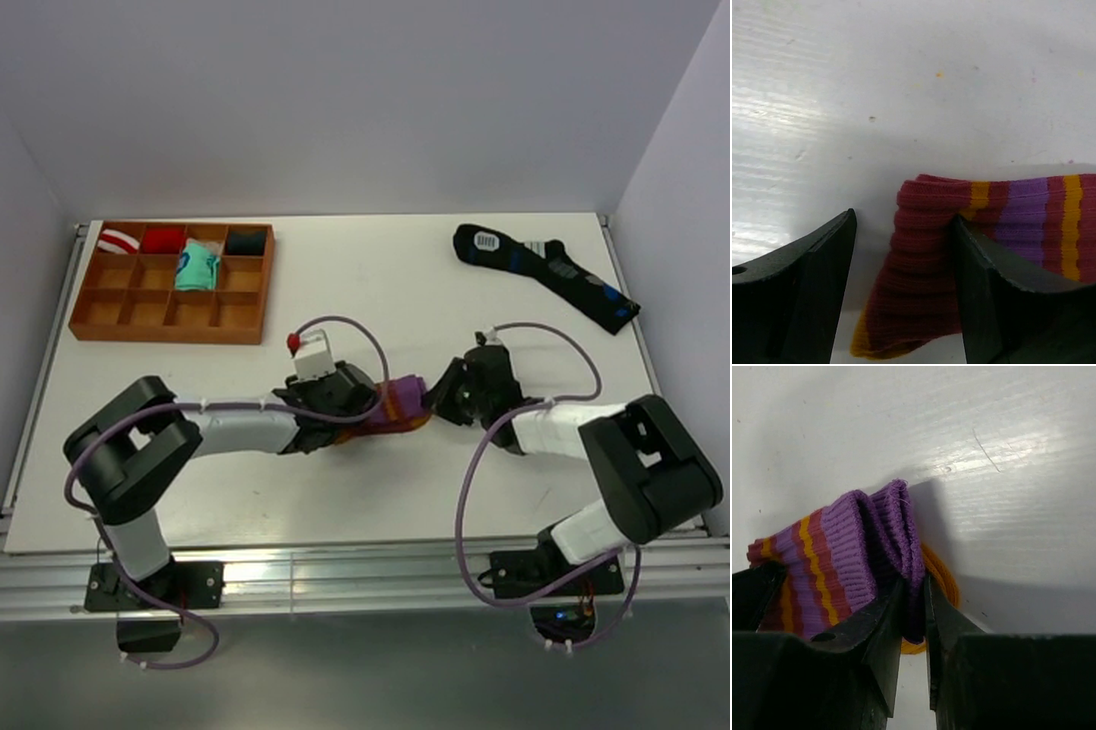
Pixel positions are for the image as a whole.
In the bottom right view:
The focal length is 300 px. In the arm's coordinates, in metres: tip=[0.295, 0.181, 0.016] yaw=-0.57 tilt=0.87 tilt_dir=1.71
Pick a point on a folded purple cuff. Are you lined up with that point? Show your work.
Folded purple cuff: at (840, 540)
Where the gripper would land if lowered straight down: (927, 577)
Error right in the image ~ -0.032 m
Error up in the image ~ 0.021 m
Image right, in the arm's axes = (cos(yaw), sin(yaw)) = (cos(-0.57), sin(-0.57)) = (0.842, -0.540)
Image up, in the arm's axes = (-sin(yaw), cos(yaw)) = (0.540, 0.842)
Move = error right * image right + error up * image up = -0.032 * (0.842, -0.540) + 0.021 * (0.540, 0.842) = (-0.016, 0.035) m
Goal = tip + move = (0.295, 0.181) + (-0.016, 0.035) = (0.279, 0.216) m
Length of the move = sqrt((-0.016)**2 + 0.035**2) = 0.038 m
Lined up (within 0.02 m)? 0.038 >= 0.02, so no
